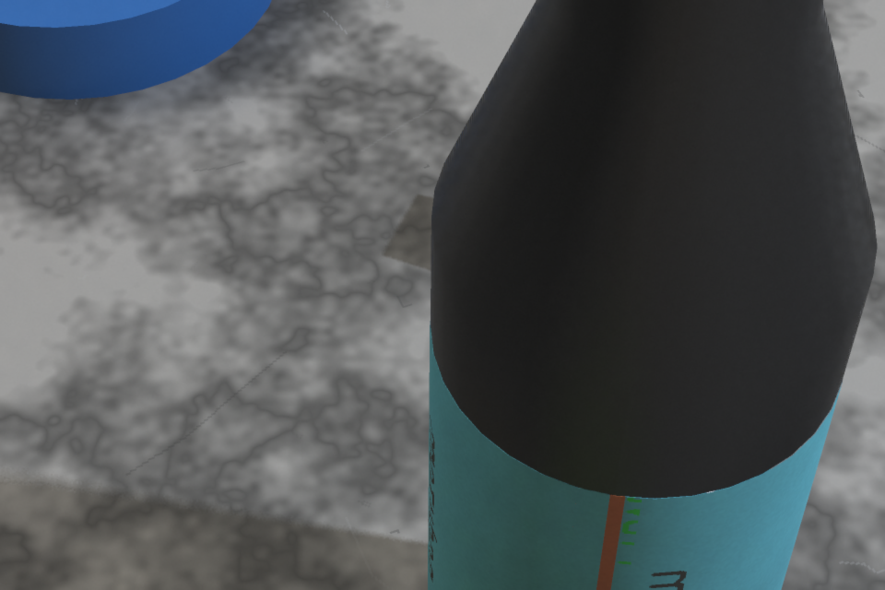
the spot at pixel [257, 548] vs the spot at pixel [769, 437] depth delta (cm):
13.3
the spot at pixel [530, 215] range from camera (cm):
21.8
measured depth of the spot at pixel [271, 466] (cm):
38.2
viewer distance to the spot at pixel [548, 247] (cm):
21.8
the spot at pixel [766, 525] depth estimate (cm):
25.6
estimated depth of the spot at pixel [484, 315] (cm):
22.9
